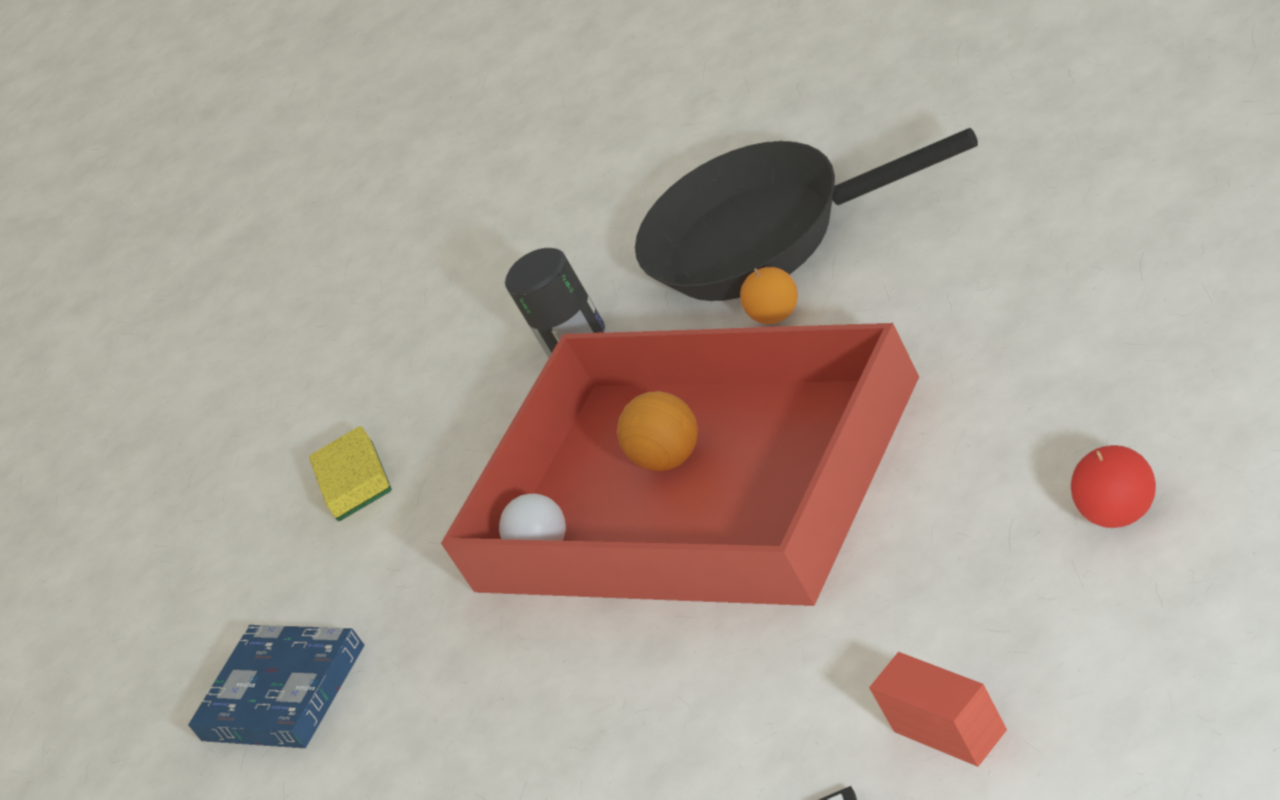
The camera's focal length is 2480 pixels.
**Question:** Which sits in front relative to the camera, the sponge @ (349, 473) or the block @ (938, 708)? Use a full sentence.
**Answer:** Between the sponge @ (349, 473) and the block @ (938, 708), the one that comes first in depth is the block.

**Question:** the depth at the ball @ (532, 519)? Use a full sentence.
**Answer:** The picture puts the ball @ (532, 519) at a depth of 247 centimeters.

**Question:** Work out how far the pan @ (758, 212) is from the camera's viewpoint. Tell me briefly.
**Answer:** The pan @ (758, 212) sits 279 centimeters from the camera.

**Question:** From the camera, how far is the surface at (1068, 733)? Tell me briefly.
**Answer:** The surface at (1068, 733) sits 206 centimeters from the camera.

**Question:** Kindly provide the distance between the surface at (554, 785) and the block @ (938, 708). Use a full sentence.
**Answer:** Measured point to point, the surface at (554, 785) and the block @ (938, 708) are 40 centimeters apart.

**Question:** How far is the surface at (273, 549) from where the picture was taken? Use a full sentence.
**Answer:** The picture puts the surface at (273, 549) at a depth of 272 centimeters.

